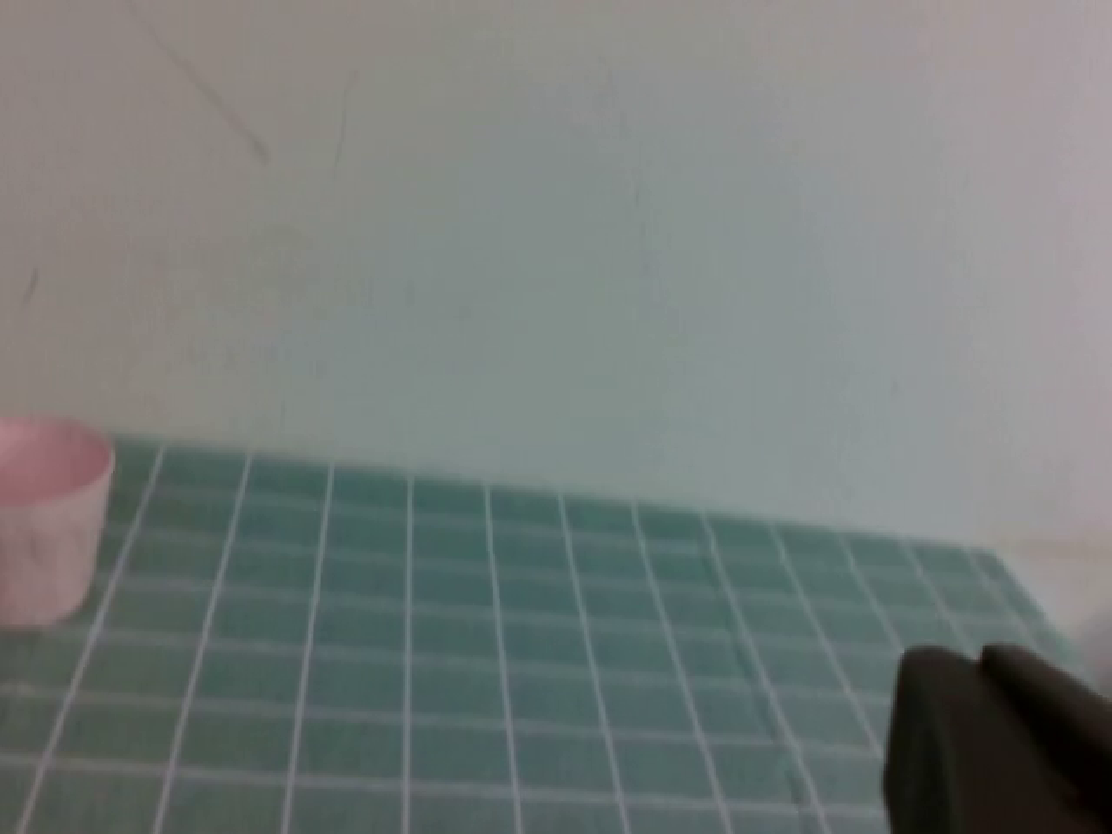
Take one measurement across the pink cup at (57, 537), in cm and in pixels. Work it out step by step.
True size ~ 9.2 cm
Endpoints: (57, 419), (57, 621)
Size in pixels = 621 - 419 = 202 px
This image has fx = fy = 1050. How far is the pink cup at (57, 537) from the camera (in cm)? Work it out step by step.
Depth = focal length * true size / size in pixels = 1050 * 9.2 / 202 = 47.8 cm
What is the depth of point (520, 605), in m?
0.556
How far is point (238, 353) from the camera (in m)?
0.583
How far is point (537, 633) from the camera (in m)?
0.543
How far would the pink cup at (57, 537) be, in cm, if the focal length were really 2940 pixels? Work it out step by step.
Depth = focal length * true size / size in pixels = 2940 * 9.2 / 202 = 133.9 cm
